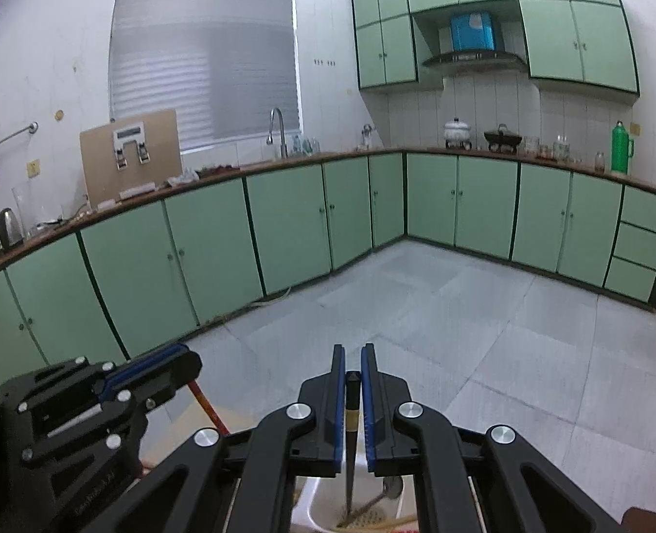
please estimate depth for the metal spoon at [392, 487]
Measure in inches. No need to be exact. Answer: roughly 7 in
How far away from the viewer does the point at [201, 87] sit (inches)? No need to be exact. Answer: roughly 63 in
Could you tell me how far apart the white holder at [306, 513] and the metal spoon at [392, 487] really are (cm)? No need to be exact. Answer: roughly 7 cm
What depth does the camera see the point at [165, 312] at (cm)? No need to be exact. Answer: roughly 133 cm
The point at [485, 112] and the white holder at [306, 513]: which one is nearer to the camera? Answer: the white holder at [306, 513]
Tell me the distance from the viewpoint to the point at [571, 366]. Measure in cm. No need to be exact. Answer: roughly 93 cm
